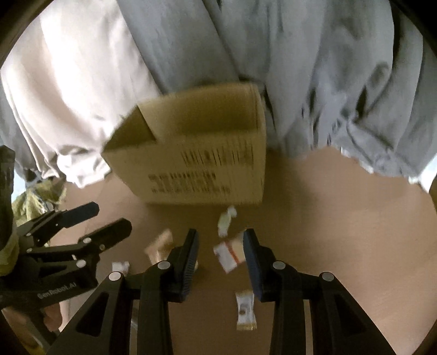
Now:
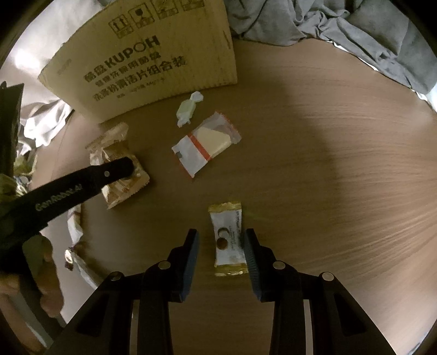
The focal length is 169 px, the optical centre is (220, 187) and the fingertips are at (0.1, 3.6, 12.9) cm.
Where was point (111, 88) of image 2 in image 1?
[168, 189]
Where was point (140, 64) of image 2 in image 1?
[197, 184]
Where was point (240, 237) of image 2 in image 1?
[253, 309]
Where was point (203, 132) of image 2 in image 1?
[236, 243]
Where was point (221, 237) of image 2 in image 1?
[241, 309]
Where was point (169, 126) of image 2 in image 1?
[211, 231]
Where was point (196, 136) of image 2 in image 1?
[231, 245]
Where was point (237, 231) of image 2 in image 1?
[251, 305]
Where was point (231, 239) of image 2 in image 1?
[247, 310]
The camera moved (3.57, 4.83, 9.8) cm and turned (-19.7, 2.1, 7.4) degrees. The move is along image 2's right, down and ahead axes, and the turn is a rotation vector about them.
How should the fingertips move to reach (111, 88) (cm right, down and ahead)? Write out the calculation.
Match in image 1: (168, 189)
Lens distortion: too large to triangulate
Depth: about 14.5 cm
Right of the camera: about -13.2 cm
Down from the camera: about -12.0 cm
Offset = (right, down, depth) - fingertips = (-13.2, -12.0, 14.5) - (0.1, 3.6, 12.9) = (-13.3, -15.6, 1.6) cm
Would the fingertips close on that exact spot? no
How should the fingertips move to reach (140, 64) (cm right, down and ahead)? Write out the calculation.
Match in image 1: (197, 184)
Lens distortion: too large to triangulate
Depth: about 12.5 cm
Right of the camera: about -8.3 cm
Down from the camera: about -12.8 cm
Offset = (right, down, depth) - fingertips = (-8.3, -12.8, 12.5) - (0.1, 3.6, 12.9) = (-8.4, -16.4, -0.4) cm
Would the fingertips close on that exact spot? no
